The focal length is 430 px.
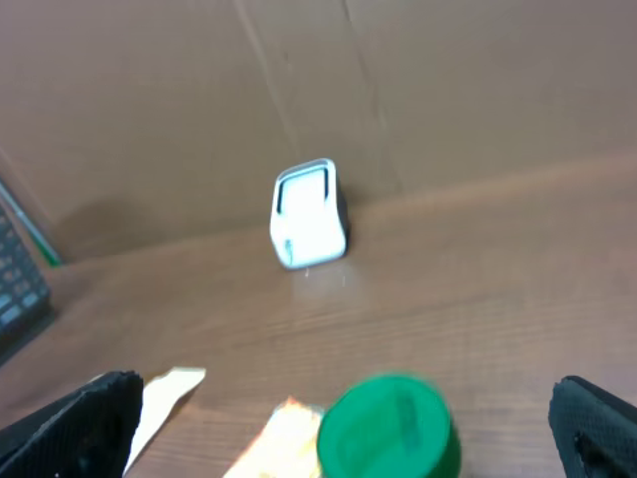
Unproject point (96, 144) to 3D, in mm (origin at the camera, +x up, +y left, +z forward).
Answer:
(170, 395, 792)

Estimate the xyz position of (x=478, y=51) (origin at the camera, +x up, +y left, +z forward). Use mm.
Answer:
(228, -194, 506)

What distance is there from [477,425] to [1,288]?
0.66 m

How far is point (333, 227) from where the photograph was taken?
0.52 m

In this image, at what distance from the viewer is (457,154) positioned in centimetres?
58.1

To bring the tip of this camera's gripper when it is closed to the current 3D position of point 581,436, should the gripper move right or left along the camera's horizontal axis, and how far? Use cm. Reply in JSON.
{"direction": "right", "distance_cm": 4.4}

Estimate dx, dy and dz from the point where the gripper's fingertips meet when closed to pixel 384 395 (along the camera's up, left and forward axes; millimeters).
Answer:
(-44, -27, 119)

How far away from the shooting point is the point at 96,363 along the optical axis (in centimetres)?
53.3

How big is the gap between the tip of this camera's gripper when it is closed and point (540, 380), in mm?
240

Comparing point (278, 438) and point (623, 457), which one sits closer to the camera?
point (623, 457)

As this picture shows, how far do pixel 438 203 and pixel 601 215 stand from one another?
7.83 inches

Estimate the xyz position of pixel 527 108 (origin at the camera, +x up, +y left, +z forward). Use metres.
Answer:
(0.164, -0.262, 0.519)

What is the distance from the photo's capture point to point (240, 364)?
1.385 ft

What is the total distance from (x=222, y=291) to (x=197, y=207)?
0.27 metres

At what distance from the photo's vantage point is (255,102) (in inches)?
25.33

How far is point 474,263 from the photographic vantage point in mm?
419

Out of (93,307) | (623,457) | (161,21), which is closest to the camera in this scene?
(623,457)

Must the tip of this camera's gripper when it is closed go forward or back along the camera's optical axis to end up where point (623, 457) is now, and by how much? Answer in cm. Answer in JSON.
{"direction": "back", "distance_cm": 2.7}

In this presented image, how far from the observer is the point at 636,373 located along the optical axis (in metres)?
0.26

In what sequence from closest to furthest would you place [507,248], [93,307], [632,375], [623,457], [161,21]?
[623,457] < [632,375] < [507,248] < [161,21] < [93,307]

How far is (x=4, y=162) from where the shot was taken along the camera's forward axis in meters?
0.90

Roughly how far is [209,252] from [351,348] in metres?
0.40

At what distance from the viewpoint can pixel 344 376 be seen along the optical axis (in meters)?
0.35

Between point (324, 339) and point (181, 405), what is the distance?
14.4 centimetres

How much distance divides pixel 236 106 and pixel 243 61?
0.07 m

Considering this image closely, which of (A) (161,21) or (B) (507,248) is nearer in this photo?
(B) (507,248)

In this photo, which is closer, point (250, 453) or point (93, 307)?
point (250, 453)
